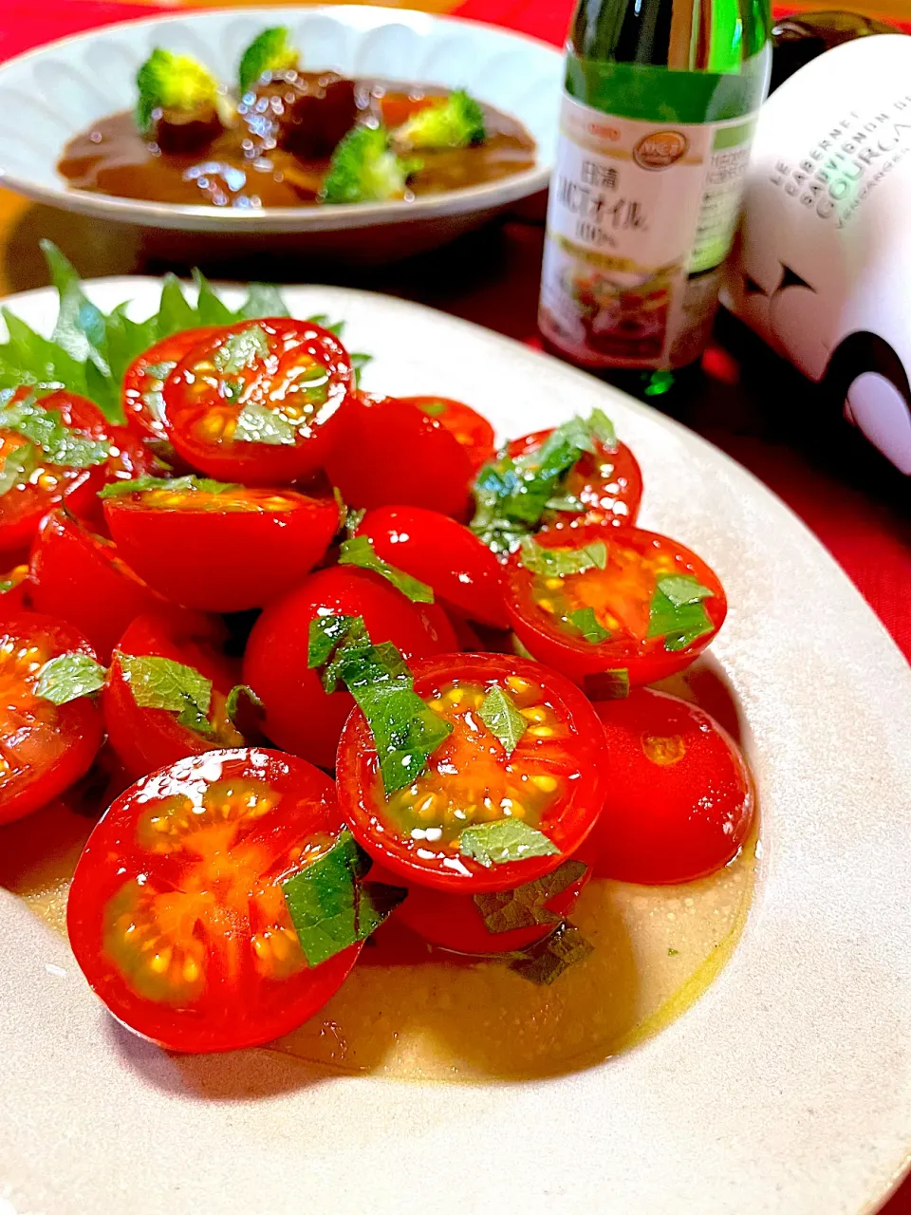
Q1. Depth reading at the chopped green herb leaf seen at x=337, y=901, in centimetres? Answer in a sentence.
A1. The depth of the chopped green herb leaf seen at x=337, y=901 is 13.1cm.

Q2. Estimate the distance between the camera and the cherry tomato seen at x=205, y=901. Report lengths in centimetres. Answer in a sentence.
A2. In this image, the depth of the cherry tomato seen at x=205, y=901 is roughly 13.3cm.

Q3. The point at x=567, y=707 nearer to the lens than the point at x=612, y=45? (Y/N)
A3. Y

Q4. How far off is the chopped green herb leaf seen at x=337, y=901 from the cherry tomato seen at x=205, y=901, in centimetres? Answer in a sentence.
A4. The real-world distance between the cherry tomato seen at x=205, y=901 and the chopped green herb leaf seen at x=337, y=901 is approximately 1.2cm.

